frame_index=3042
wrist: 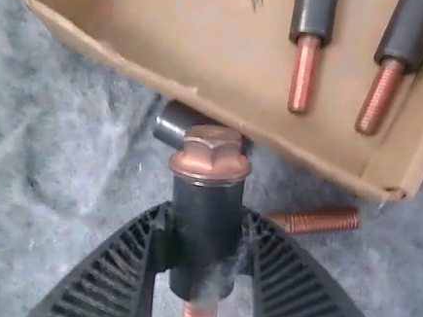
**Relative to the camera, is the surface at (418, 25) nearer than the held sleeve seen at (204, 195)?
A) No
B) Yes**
A) No

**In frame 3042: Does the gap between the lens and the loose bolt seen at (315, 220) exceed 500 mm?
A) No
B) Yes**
A) No

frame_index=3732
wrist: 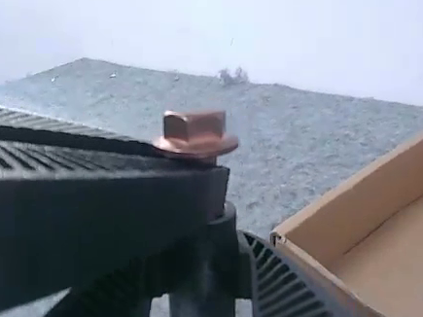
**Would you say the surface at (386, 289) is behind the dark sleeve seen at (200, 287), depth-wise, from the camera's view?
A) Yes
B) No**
A) Yes

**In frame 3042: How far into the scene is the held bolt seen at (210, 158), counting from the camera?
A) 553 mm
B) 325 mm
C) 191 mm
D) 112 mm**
D) 112 mm

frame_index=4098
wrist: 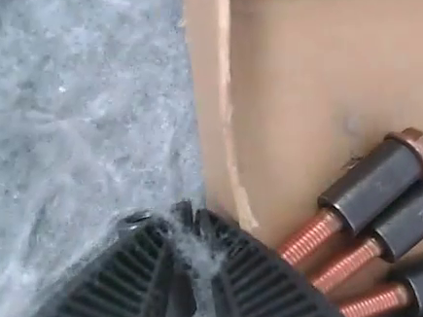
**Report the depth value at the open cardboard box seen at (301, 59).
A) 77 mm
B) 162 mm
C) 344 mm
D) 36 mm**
B) 162 mm

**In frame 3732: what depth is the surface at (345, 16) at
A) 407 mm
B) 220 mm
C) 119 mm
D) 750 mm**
A) 407 mm

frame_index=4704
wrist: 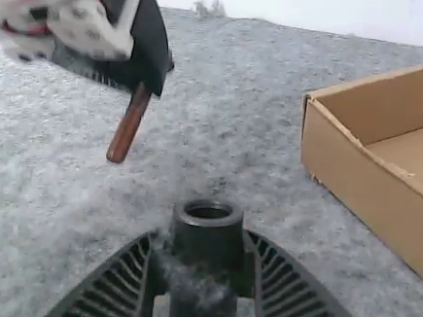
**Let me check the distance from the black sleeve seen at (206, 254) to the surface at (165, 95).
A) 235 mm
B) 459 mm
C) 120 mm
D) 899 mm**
A) 235 mm

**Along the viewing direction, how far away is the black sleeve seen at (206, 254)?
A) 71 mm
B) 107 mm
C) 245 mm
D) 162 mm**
B) 107 mm

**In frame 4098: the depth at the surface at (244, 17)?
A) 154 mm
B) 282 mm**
A) 154 mm

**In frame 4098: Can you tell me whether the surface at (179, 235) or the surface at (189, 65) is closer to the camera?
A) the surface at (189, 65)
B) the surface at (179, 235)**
B) the surface at (179, 235)

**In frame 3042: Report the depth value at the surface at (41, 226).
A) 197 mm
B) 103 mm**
A) 197 mm

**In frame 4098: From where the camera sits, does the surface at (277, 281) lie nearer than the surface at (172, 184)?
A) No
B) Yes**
B) Yes

